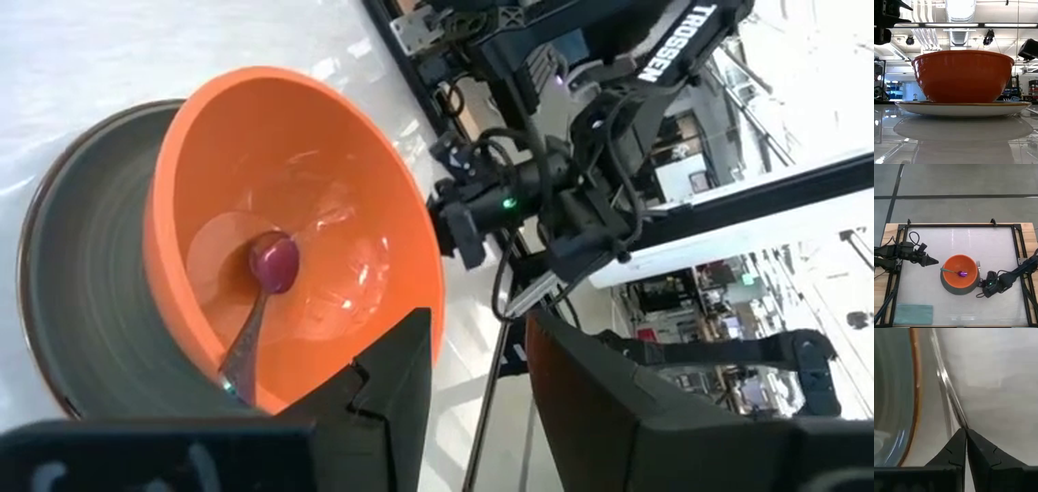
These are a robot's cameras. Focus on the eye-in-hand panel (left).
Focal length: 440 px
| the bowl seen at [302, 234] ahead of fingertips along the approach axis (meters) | 0.225 |
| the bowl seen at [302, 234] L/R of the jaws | left |
